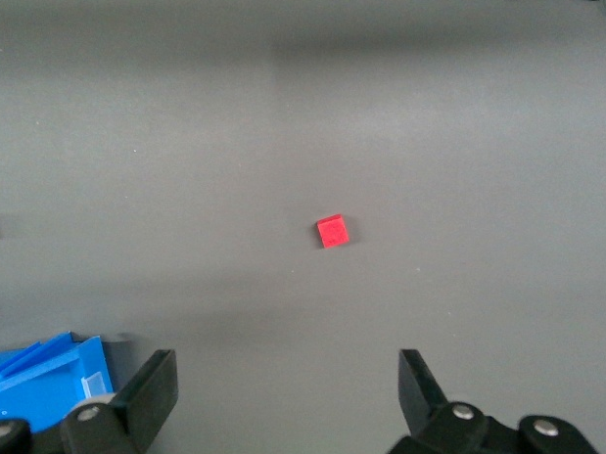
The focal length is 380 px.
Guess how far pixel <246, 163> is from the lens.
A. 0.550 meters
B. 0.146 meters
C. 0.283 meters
A
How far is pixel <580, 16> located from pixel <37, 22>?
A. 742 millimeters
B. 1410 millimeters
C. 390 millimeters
A
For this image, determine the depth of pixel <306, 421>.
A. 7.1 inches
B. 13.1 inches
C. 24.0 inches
C
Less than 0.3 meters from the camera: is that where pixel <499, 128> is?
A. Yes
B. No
B
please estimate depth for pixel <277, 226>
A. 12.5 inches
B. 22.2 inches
B
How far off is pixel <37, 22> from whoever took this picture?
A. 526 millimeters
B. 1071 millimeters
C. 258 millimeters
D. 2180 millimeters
A
